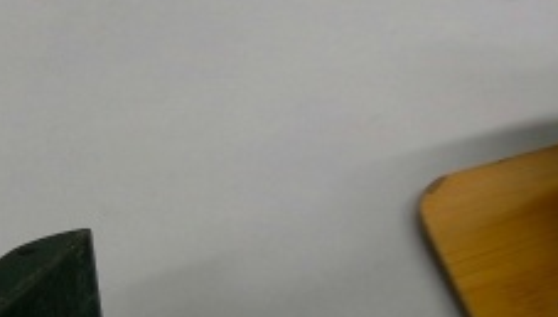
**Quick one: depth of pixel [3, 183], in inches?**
6.7 in.

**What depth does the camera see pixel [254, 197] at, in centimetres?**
16.6 cm.

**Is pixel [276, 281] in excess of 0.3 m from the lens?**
No.

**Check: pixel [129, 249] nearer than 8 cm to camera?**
No.

